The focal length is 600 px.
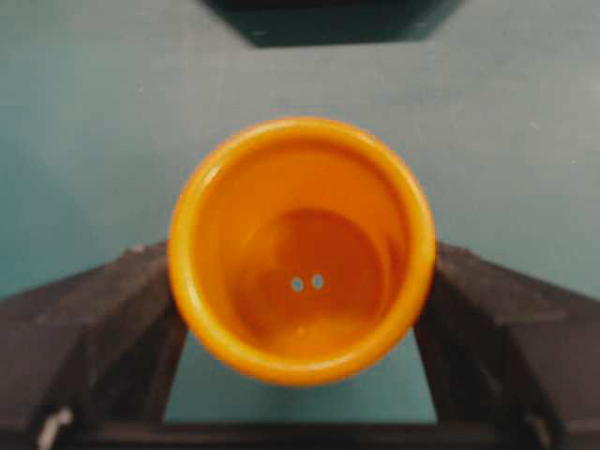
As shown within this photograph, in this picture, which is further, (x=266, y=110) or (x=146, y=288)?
(x=266, y=110)

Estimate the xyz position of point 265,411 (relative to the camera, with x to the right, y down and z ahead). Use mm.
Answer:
(-8, 64, 199)

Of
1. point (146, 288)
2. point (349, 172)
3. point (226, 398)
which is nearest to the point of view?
point (146, 288)

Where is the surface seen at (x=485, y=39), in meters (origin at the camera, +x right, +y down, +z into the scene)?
(0.080, -0.074, 0.242)

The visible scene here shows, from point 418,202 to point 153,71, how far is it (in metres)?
0.159

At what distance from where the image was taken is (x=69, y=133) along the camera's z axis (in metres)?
0.239

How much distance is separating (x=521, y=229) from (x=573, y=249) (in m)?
0.019

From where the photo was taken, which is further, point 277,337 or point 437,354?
point 277,337

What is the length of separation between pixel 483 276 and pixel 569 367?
32 mm

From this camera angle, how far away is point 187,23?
0.827 feet

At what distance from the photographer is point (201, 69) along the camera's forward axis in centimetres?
24.5

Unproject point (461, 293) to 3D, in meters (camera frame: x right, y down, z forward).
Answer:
(0.030, 0.013, 0.103)

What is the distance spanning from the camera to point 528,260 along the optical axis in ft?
0.693

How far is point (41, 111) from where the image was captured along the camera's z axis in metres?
0.244

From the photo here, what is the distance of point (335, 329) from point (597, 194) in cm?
12.6

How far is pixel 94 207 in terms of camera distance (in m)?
0.228

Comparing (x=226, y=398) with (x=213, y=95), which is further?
(x=213, y=95)

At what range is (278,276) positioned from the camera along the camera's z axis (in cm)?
15.8

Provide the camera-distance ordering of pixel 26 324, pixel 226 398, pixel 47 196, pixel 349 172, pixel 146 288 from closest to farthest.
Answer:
pixel 26 324, pixel 146 288, pixel 349 172, pixel 226 398, pixel 47 196

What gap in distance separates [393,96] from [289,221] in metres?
0.103

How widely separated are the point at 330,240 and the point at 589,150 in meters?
0.126

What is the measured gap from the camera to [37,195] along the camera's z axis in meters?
0.231

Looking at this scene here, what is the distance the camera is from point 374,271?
0.151 meters
